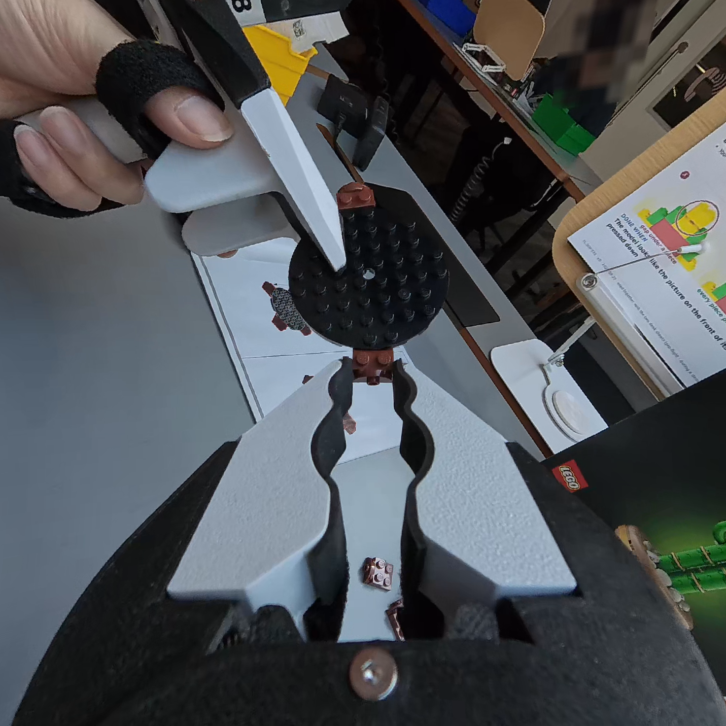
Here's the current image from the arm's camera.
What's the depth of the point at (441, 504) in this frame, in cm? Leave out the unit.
7.5
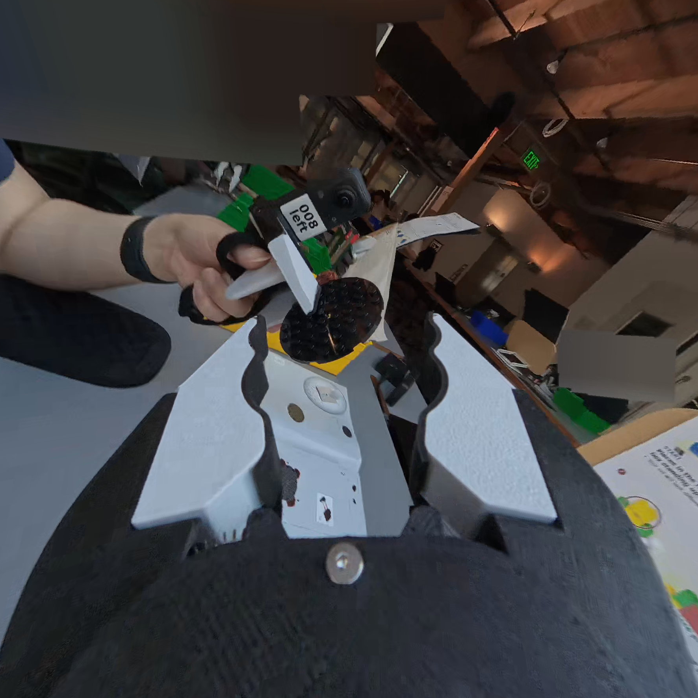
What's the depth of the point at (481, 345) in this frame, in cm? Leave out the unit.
206.3
